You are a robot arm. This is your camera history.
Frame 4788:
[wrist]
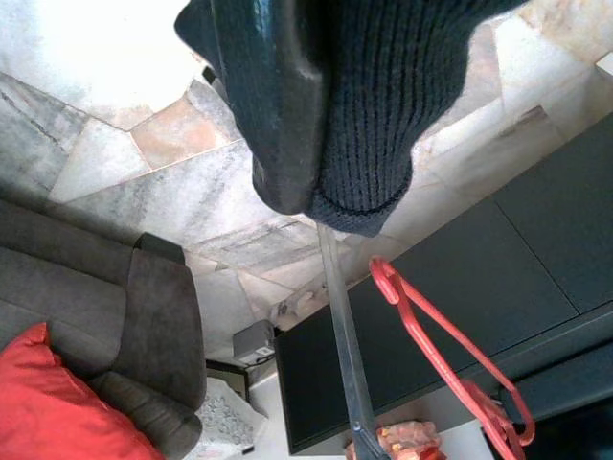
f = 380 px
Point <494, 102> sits 0.923 m from the camera.
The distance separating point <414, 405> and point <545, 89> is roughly 0.802 m.
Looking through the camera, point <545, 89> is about 0.924 m away.
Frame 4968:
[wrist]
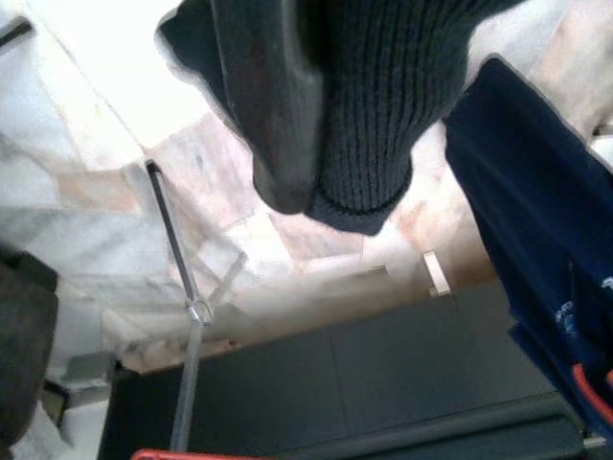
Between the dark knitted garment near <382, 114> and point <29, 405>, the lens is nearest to the dark knitted garment near <382, 114>.
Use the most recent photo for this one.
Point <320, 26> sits 0.065 m from the camera.
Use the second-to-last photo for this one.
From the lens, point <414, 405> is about 0.827 m away.
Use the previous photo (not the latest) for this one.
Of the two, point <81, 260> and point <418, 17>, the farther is point <81, 260>.
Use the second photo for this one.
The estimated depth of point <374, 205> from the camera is 0.078 m.
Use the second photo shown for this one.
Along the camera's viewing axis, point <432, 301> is 1.065 m out.
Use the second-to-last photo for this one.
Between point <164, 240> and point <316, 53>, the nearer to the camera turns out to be point <316, 53>.
